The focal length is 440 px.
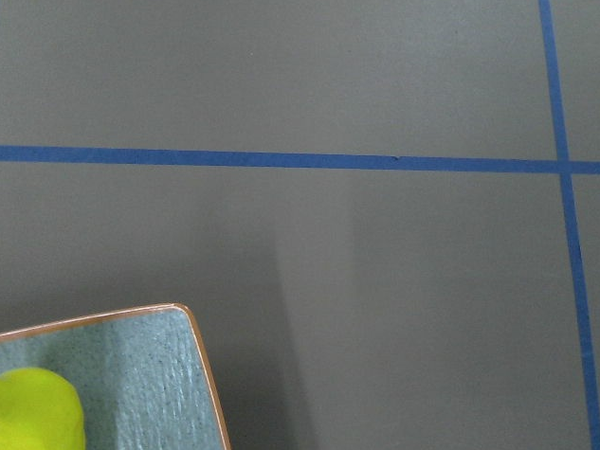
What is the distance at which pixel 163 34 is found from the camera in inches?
11.80

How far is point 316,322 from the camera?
0.288m

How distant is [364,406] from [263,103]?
0.701 ft

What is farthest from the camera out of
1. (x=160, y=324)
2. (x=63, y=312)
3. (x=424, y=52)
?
(x=424, y=52)

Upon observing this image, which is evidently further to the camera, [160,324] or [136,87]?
[136,87]

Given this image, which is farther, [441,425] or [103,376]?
[441,425]

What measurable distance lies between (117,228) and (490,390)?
0.271m

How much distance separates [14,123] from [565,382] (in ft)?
1.341

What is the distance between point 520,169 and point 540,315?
4.28 inches

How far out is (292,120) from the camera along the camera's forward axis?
0.306m

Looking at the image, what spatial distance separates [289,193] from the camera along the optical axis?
298 millimetres

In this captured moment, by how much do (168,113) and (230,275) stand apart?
115 millimetres

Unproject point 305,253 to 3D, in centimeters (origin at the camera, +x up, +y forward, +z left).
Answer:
(-1.9, 29.4, -0.4)

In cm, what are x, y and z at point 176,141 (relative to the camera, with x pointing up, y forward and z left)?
(5.5, 29.1, 8.1)

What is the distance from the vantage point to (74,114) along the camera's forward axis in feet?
0.925

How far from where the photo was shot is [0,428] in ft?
0.552

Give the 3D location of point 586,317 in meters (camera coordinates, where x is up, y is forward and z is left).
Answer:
(-0.068, 0.321, -0.210)

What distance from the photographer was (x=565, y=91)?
1.141ft

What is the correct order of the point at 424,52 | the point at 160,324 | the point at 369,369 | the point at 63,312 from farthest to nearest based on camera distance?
1. the point at 424,52
2. the point at 369,369
3. the point at 63,312
4. the point at 160,324

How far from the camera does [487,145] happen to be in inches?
12.94

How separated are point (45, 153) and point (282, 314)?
181 millimetres

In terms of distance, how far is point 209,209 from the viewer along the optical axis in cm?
28.8

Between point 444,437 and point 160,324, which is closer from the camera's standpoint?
point 160,324
